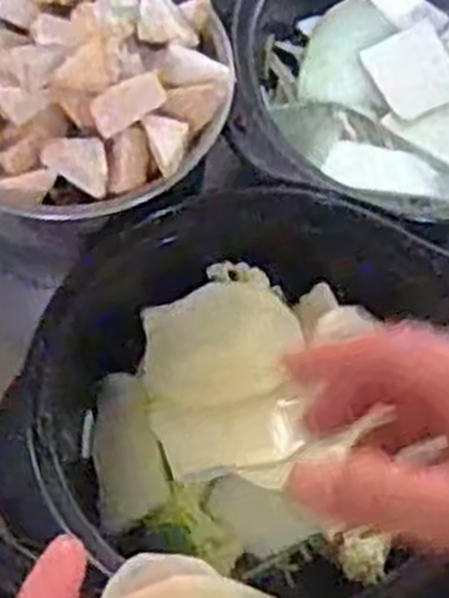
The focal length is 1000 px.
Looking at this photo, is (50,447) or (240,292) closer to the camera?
(50,447)

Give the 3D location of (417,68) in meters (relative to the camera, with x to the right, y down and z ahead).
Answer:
(0.091, -0.108, 0.493)

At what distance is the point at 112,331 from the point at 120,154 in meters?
0.075

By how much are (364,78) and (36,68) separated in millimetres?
167

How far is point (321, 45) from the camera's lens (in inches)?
20.06

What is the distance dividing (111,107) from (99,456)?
0.144m

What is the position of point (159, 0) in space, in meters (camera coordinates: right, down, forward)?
(-0.027, -0.122, 0.428)

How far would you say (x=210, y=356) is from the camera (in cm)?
41.5

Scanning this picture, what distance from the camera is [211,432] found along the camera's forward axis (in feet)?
1.320

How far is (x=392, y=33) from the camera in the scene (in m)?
0.512

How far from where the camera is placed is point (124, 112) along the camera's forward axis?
1.338 feet

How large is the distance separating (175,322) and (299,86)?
14.8 centimetres

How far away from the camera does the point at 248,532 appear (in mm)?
399

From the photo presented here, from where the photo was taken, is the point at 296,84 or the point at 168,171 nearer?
the point at 168,171

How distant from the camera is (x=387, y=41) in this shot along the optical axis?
497 millimetres

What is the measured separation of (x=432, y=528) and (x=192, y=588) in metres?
0.072

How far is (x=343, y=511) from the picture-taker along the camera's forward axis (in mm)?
277

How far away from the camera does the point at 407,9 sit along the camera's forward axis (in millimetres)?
528

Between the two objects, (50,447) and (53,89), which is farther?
(53,89)

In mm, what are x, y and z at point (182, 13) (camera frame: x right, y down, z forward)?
(-18, -120, 437)

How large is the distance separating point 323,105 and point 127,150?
12.4 centimetres

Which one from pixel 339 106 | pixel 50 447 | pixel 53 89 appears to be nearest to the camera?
pixel 50 447

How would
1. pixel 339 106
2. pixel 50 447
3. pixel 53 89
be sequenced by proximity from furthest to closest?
pixel 339 106 > pixel 53 89 > pixel 50 447
